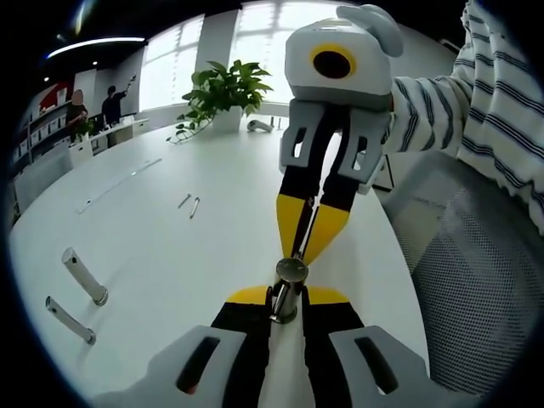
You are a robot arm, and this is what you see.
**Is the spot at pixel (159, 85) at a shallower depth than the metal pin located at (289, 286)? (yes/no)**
No

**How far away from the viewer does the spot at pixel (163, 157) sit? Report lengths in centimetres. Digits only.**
42.9

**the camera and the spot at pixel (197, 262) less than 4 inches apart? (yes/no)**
No

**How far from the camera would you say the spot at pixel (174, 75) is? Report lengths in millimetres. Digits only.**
2087

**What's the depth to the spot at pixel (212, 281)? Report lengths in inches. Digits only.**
6.0

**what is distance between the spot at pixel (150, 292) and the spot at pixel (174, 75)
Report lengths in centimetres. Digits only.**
361.2

